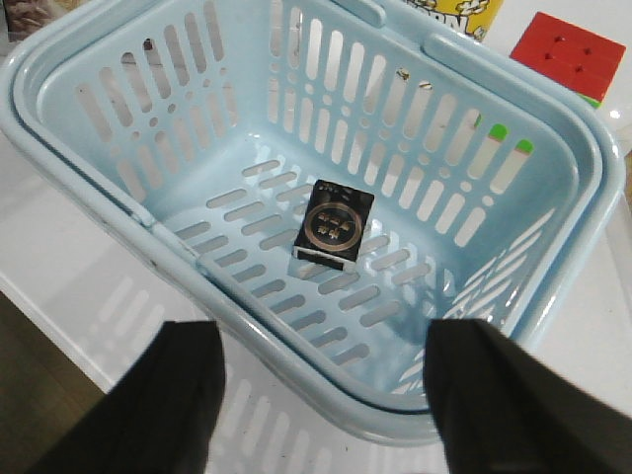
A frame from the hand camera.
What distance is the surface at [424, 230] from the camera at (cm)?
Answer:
The surface at [424, 230] sits about 43.0 cm away.
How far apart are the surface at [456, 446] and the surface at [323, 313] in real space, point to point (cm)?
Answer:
31.4 cm or so.
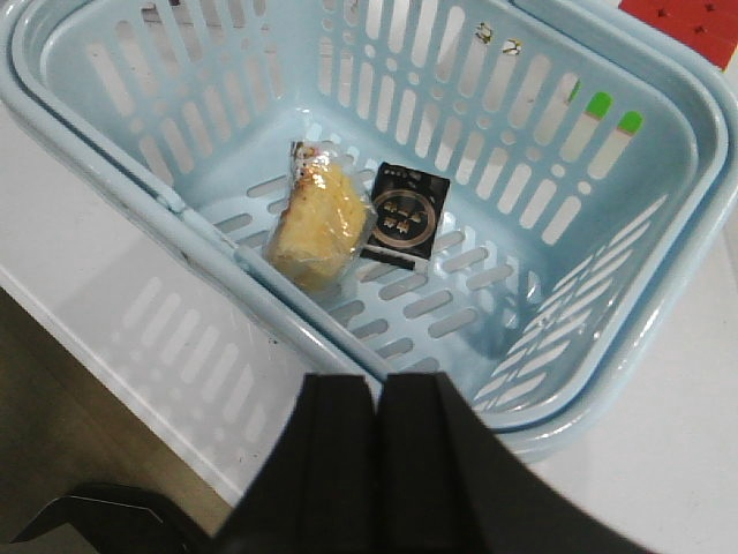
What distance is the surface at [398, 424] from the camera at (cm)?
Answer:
The surface at [398, 424] sits about 9.5 cm away.
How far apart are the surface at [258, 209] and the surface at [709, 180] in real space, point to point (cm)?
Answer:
29.4 cm or so.
